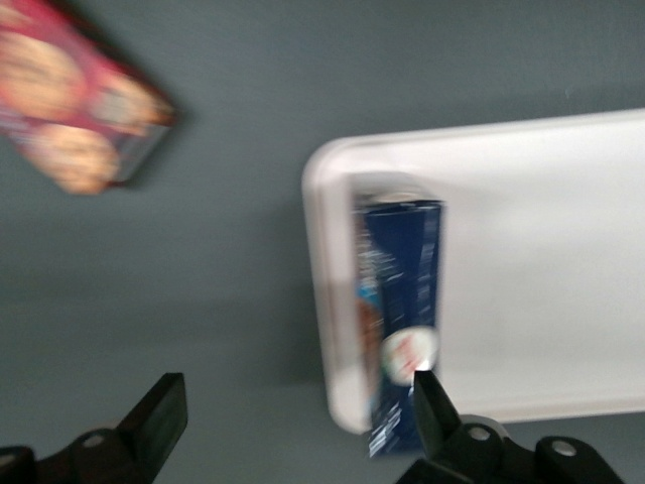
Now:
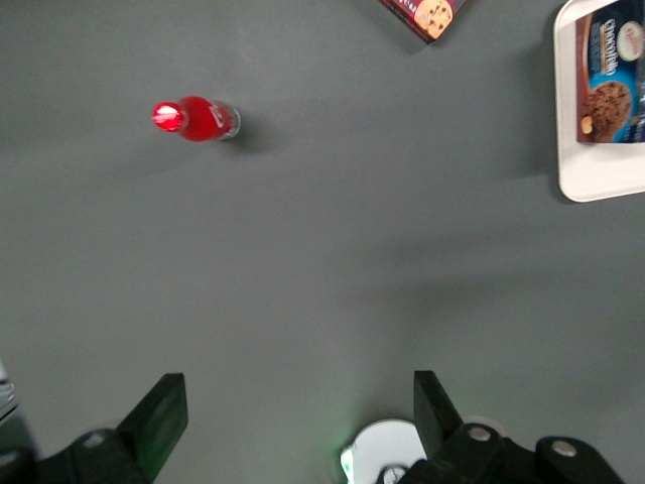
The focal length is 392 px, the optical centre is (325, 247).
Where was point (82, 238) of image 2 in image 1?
out of view
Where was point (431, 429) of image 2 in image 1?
on the gripper
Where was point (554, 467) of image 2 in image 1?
on the gripper
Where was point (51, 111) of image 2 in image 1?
out of view
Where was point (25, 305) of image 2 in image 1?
out of view
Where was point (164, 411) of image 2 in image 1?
on the gripper
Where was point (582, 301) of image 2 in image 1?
hidden
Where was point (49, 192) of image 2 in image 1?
out of view
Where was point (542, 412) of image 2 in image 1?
out of view
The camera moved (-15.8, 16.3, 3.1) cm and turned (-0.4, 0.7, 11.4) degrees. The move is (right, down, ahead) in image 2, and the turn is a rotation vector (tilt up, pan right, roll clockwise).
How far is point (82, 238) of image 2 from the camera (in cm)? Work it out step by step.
Same point in image 1: out of view, so can't triangulate
Depth ≈ 62.9 cm
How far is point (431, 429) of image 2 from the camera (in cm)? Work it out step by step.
Same point in image 1: it moves with the camera, so can't triangulate
Depth ≈ 12.2 cm
